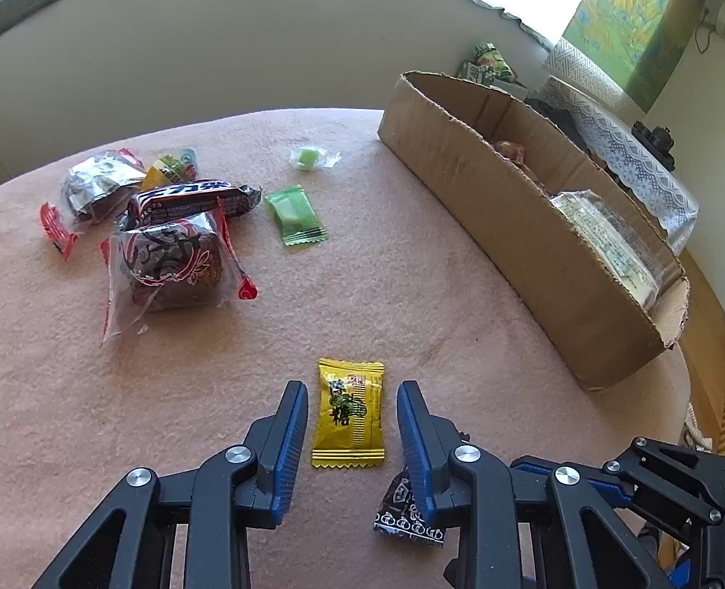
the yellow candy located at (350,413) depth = 12.5 cm
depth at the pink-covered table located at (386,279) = 17.7 cm
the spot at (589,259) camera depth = 13.8 cm
